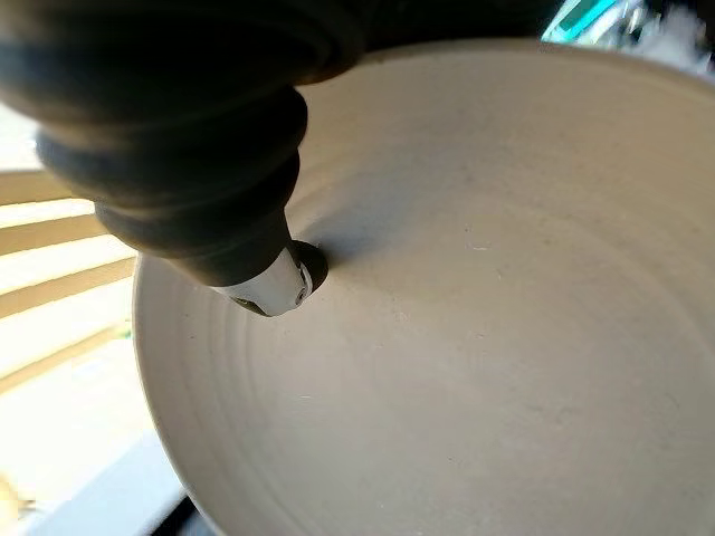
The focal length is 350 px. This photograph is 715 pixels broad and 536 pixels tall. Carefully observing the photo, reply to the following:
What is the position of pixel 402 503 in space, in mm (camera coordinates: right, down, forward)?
(22, 85, 136)

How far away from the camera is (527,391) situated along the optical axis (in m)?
0.117

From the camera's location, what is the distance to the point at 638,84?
0.072 m

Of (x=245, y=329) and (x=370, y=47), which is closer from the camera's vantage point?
(x=370, y=47)

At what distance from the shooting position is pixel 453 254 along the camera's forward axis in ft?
0.358

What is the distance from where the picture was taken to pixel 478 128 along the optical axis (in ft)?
0.304

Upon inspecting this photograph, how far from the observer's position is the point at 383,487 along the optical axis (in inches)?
5.47

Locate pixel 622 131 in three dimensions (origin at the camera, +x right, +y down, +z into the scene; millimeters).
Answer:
(64, -35, 81)

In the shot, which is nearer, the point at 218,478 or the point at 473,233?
the point at 473,233

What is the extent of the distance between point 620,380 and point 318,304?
10.0 cm

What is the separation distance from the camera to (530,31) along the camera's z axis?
68 millimetres

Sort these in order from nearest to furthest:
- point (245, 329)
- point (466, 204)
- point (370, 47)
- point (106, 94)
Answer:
point (106, 94) → point (370, 47) → point (466, 204) → point (245, 329)

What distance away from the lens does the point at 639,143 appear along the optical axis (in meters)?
0.082

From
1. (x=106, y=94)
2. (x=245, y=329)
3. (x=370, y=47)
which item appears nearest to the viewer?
(x=106, y=94)

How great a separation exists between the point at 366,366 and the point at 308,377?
1.03 inches

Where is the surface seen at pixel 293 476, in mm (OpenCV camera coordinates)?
(-21, 80, 146)

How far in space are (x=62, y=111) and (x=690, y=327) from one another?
0.145 m

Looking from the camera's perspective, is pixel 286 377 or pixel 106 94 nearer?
pixel 106 94

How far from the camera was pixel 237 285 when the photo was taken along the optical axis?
0.269ft

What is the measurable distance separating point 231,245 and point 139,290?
0.290 ft

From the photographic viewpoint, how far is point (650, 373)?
0.105 m

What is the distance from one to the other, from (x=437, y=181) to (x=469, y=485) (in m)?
0.107

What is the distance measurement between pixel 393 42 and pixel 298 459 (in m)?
0.148
